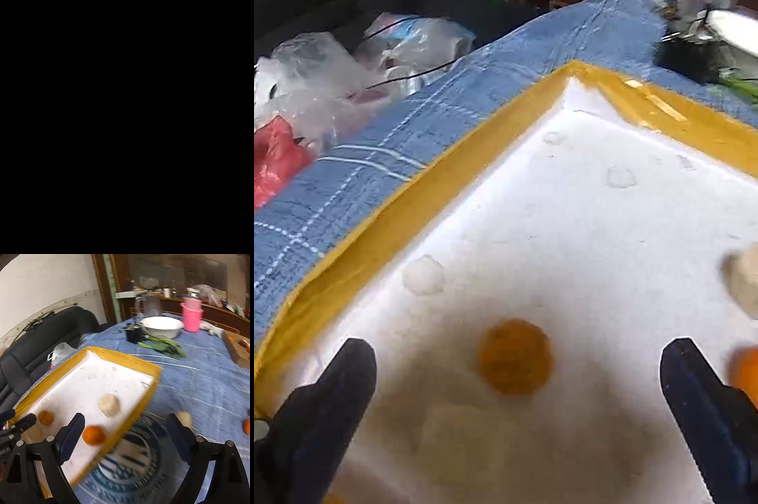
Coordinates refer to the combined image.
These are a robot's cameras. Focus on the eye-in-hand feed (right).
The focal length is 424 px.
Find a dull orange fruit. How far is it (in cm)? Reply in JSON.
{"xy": [515, 356], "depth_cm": 16.1}
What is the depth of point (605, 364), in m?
0.185
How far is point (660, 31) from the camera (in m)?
0.453
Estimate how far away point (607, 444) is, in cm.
15.9
